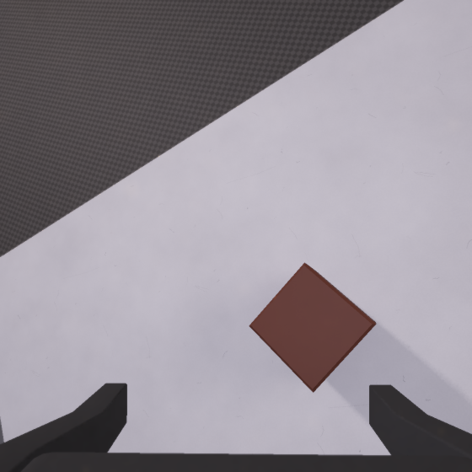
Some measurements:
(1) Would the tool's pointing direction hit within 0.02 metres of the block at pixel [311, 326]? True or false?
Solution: False
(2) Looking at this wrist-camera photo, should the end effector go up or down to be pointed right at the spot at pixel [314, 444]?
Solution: down
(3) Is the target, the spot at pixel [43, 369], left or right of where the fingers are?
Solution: left
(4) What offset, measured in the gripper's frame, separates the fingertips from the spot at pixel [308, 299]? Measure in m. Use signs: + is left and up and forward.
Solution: (-0.033, +0.039, +0.034)
